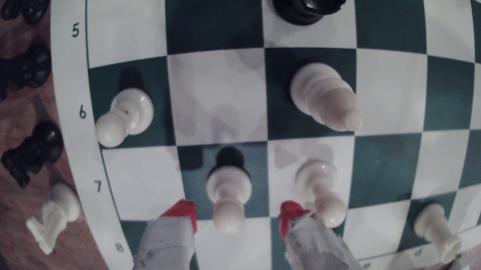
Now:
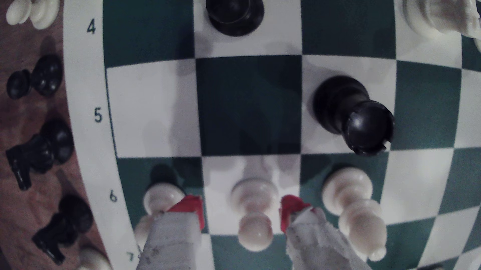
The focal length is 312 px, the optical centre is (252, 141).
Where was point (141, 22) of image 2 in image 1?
out of view
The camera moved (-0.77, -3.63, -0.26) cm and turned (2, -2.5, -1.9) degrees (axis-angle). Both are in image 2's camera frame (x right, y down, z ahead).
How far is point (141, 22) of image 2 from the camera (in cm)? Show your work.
Same point in image 1: out of view, so can't triangulate
Depth ≈ 9.9 cm
